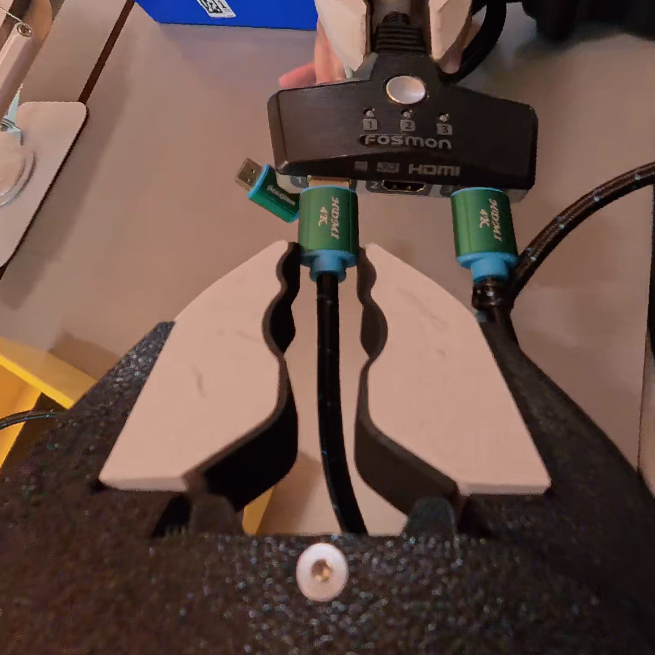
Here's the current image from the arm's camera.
Question: Please report the distance between the lens and the grey table located at (161, 152). Give it in mm.
Answer: 415

Question: Need to know the nearer one: the spot at pixel (74, 471) or the black HDMI switch located at (402, 130).
Answer: spot at pixel (74, 471)

Question: Calculate the distance from the black HDMI switch located at (402, 130) to the loose teal plug located at (269, 192). Give it in mm.
Answer: 53

Question: How long would a straight line from the spot at pixel (543, 467) to the grey table located at (161, 152) be? Give it in mm.
Answer: 453

Question: Pick the farther one: the loose teal plug located at (269, 192) or the spot at pixel (173, 507).
Answer: loose teal plug located at (269, 192)

Question: How far away from the viewer does the spot at pixel (543, 467) sit? Give it in mm.
Answer: 67

Question: Tell me the distance between the camera and the spot at pixel (515, 71). Give it in mm.
Answer: 289

